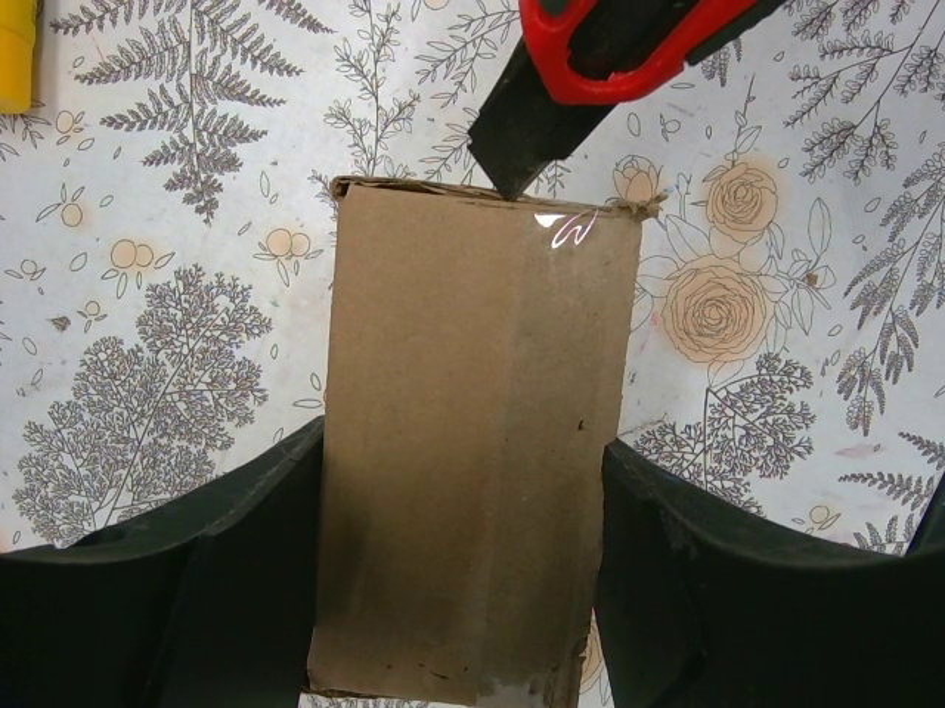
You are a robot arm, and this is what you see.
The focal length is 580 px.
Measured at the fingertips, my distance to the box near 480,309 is 4.6 cm.
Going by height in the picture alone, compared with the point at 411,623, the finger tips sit higher.
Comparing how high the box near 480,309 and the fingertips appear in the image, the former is higher.
